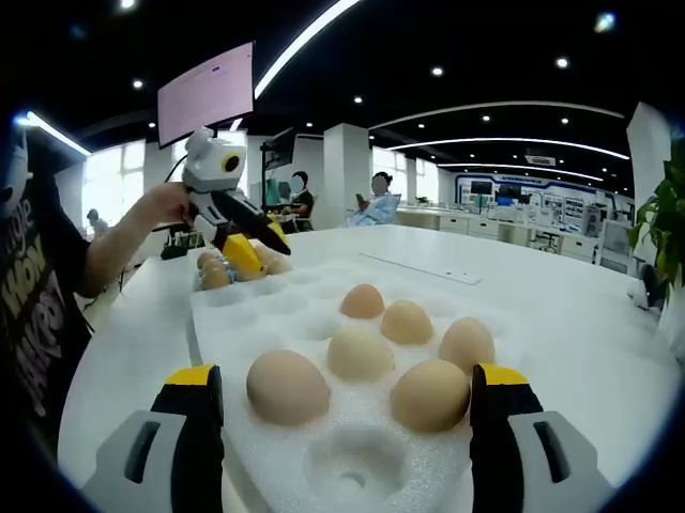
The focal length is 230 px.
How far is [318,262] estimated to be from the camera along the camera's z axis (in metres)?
0.493

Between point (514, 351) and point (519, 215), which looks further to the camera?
point (519, 215)

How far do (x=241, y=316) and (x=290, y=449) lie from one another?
145 mm

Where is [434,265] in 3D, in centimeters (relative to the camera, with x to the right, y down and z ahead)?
(19.0, 0.4, 46.2)

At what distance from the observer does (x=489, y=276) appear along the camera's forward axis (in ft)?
1.253

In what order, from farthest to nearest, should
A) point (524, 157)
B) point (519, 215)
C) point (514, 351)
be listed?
point (524, 157)
point (519, 215)
point (514, 351)

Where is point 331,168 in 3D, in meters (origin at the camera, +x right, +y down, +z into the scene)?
(-0.301, -1.955, 4.312)

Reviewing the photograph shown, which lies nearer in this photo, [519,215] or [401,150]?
[519,215]

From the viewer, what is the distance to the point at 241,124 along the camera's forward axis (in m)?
3.819

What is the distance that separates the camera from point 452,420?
7.8cm

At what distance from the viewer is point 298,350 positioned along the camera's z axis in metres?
0.148

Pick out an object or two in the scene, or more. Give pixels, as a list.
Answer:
- white foam egg tray [353,465]

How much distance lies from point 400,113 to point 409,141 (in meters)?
1.709

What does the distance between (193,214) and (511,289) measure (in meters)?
0.492

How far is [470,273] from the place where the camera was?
407mm

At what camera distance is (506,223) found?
2.017 metres

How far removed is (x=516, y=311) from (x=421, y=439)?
25.9 cm

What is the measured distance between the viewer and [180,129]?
0.702 meters
